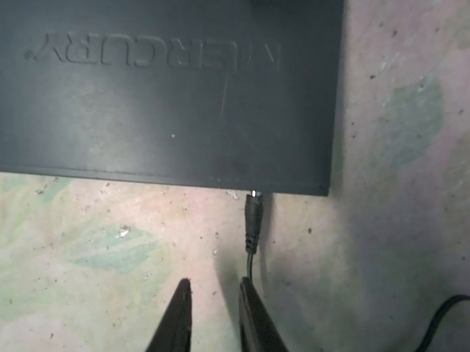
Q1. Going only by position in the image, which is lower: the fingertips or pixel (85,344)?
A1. Pixel (85,344).

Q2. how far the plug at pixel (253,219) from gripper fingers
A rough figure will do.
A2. 4 cm.

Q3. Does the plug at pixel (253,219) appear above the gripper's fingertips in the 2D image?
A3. Yes.

